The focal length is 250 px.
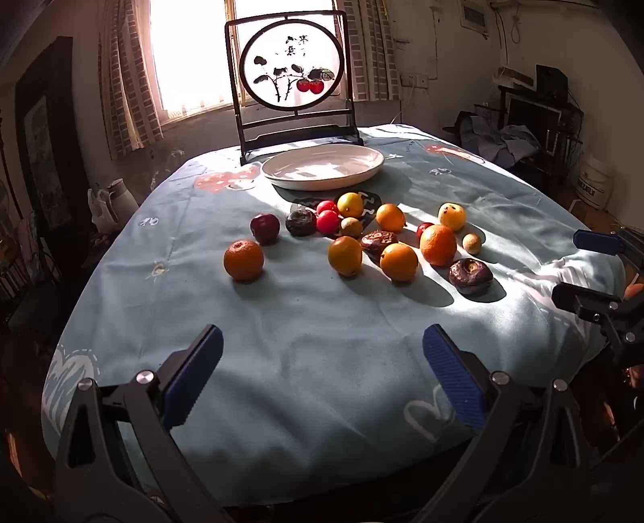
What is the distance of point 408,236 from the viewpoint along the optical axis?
30.9cm

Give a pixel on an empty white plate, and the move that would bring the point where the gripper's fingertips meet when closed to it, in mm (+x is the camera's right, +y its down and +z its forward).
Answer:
(322,167), offset (1, -228, 392)

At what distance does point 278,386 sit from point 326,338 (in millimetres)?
57

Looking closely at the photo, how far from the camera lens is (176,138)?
1.076m

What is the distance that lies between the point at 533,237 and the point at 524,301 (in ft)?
0.546

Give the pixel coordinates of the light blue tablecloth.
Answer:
(314, 322)

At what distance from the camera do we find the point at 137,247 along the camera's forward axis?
34.2 centimetres

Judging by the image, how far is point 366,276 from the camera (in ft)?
0.847

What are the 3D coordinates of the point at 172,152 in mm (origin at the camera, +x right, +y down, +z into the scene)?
(-790, -544, 1050)

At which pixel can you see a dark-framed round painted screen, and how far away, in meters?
(292,68), 0.561 meters

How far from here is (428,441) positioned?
118 millimetres

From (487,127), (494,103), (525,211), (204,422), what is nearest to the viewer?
(204,422)

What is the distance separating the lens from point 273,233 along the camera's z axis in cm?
31.4

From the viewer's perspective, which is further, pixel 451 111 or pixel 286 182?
pixel 451 111

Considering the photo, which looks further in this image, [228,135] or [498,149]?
[228,135]

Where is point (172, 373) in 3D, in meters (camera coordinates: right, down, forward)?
(-0.052, 0.041, 0.068)

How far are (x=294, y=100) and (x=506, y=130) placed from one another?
127.2 cm

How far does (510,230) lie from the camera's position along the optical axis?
0.288 meters

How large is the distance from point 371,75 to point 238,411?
1.314 metres

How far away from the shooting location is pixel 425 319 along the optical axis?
0.201m
